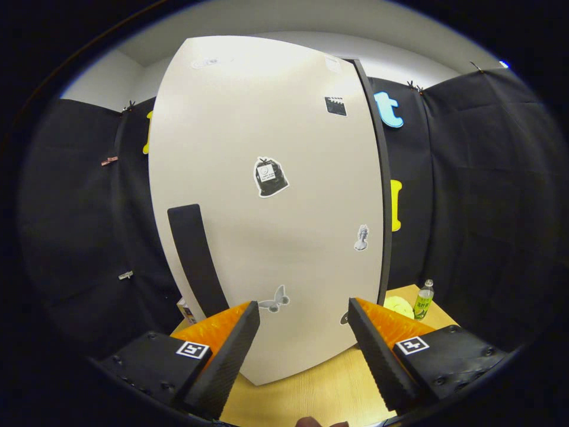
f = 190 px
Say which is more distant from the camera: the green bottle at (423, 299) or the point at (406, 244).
point at (406, 244)

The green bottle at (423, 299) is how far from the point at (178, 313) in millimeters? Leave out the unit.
1260

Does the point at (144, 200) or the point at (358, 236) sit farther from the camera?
point at (144, 200)

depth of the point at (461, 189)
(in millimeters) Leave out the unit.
743

